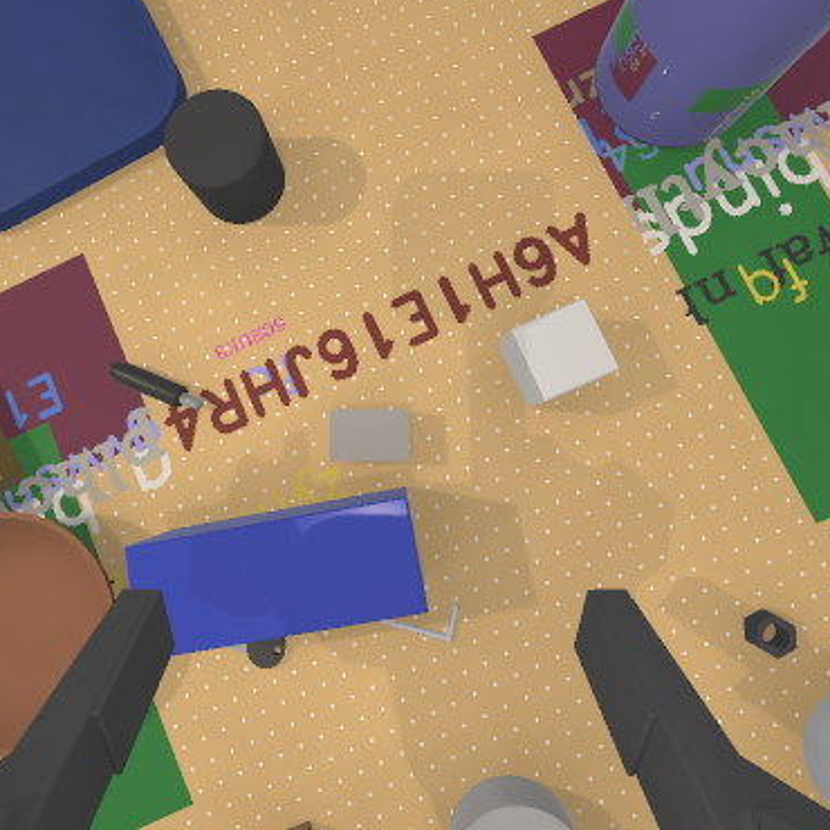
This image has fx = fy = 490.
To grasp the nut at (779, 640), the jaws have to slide right.
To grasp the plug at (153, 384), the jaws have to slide left.
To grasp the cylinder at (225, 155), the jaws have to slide left.
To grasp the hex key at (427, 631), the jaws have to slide right.
